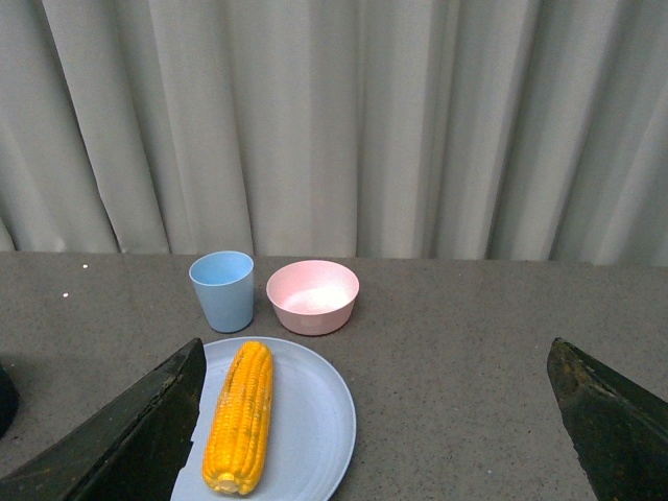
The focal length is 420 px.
Which one is deeper in the image, the corn @ (235, 453) or the cup @ (223, 266)? Tell me briefly.
=> It's the cup.
Looking at the picture, what's the actual width of the cup @ (223, 266)? Round it. Tell me briefly.
=> My estimate is 7 cm.
To pick up the bowl @ (311, 294), how wide is it across? Round it. Tell me briefly.
=> roughly 11 cm
How long is the cup @ (223, 266) in reality? Round it. Tell me briefly.
=> I make the cup @ (223, 266) about 10 cm.
